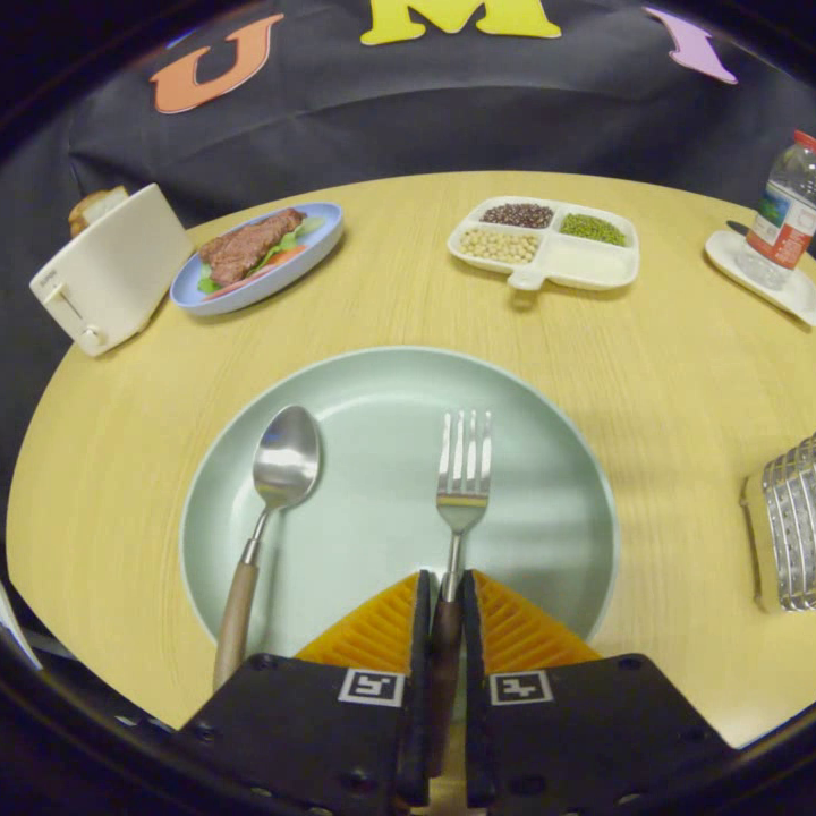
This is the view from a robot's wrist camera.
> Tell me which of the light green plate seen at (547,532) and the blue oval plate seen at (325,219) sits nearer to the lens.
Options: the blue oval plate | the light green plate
the light green plate
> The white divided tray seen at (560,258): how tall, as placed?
1.8 cm
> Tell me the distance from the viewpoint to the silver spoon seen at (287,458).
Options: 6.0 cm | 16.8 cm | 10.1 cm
16.8 cm
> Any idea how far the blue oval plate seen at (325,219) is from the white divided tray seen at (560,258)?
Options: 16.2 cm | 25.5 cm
25.5 cm
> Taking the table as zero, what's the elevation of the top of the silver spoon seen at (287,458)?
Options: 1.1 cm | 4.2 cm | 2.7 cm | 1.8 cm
4.2 cm
